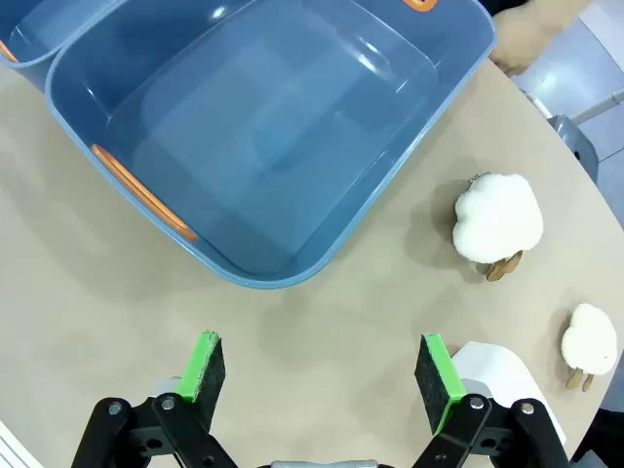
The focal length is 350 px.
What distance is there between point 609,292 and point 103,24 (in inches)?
21.74

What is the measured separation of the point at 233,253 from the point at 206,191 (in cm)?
4.9

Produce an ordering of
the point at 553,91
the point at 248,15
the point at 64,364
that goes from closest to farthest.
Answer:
the point at 64,364 < the point at 248,15 < the point at 553,91

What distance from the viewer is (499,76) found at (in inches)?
12.29

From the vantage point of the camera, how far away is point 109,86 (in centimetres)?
22.0

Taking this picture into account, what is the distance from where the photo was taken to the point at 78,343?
0.222 metres

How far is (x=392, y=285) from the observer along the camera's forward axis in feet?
0.871

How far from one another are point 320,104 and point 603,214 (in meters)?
0.355

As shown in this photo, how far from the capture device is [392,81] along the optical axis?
282 mm

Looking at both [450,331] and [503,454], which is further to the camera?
[450,331]

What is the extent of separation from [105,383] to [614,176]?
2357mm

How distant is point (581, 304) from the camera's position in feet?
0.905

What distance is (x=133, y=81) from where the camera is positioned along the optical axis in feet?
0.780

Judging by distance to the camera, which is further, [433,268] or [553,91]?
[553,91]

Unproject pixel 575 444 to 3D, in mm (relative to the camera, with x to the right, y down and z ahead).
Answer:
(315, 243, 284)

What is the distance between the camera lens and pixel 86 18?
0.816ft

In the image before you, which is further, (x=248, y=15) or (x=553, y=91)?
(x=553, y=91)

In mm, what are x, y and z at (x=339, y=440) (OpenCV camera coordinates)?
(21, 156, 246)

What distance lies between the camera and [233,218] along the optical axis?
247 mm

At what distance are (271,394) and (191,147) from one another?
193 mm

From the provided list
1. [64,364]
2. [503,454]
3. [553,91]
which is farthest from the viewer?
[553,91]

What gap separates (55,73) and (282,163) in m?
0.176

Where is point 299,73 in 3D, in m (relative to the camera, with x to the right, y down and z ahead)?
(-0.011, -0.139, 0.270)
